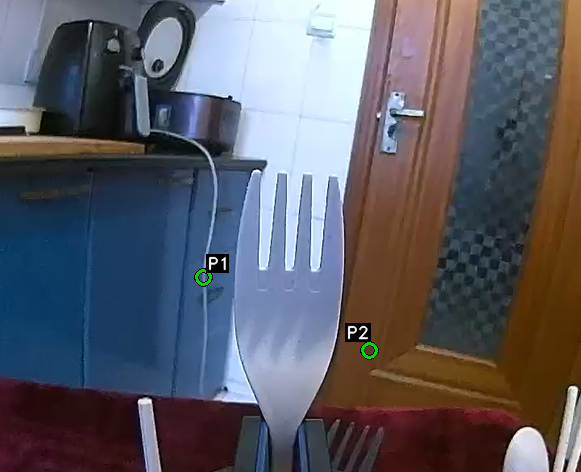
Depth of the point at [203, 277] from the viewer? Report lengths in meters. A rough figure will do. The depth is 1.3 m.
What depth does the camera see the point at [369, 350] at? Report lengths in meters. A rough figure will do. I'd estimate 1.5 m.
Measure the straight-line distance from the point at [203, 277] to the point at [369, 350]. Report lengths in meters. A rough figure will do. My estimate is 0.6 m.
